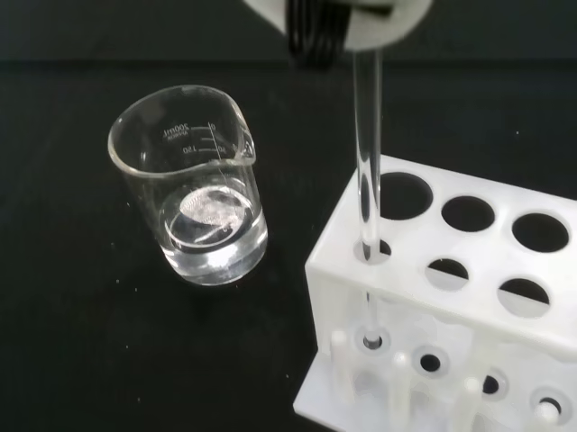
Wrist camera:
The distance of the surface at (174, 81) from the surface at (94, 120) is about 72mm.
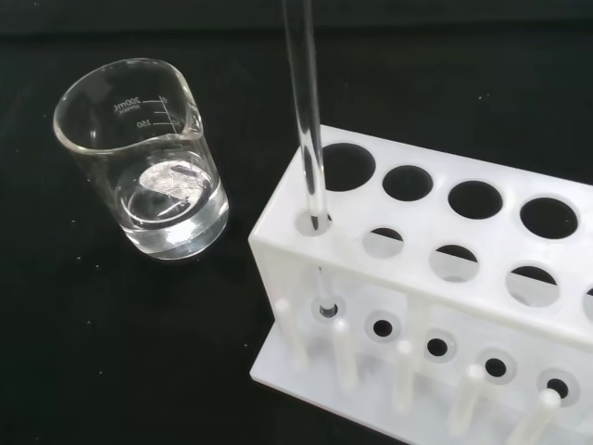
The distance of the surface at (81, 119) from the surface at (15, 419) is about 160mm.
